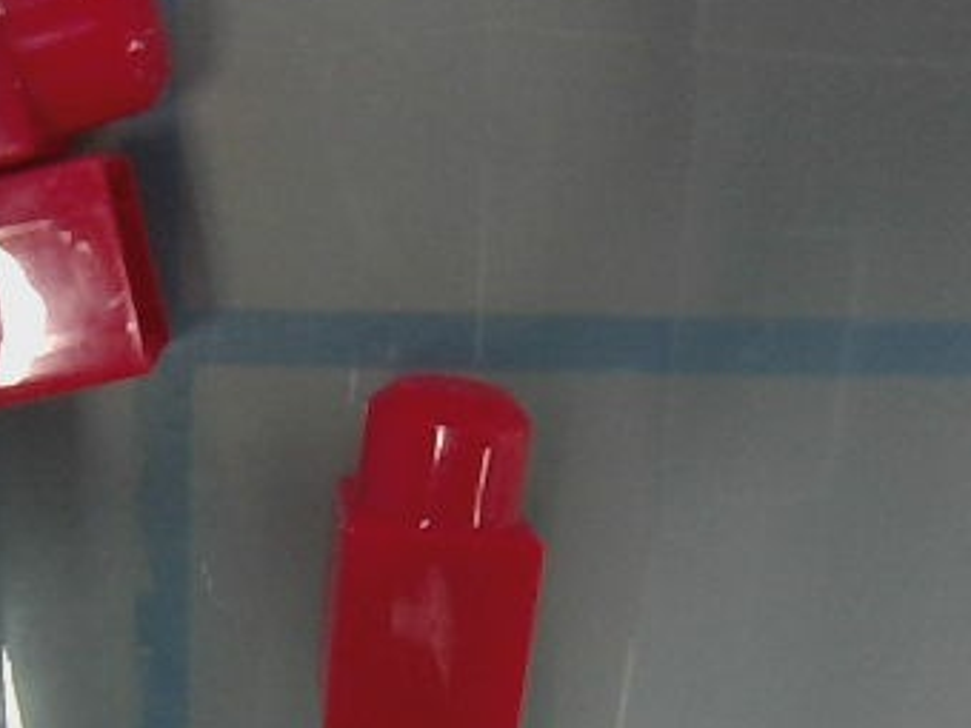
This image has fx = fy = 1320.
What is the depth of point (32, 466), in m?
0.223
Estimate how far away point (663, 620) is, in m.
0.235
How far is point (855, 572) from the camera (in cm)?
23.3
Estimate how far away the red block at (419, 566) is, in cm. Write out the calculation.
Actual span ≈ 3.0 cm
Edges: (336, 558), (541, 579)
Span in pixels = √((541 − 336)² + (579 − 558)²) = 206 px
Distance = focal length × actual span ÷ span in pixels = 1320 × 3.0 ÷ 206 = 19.2 cm
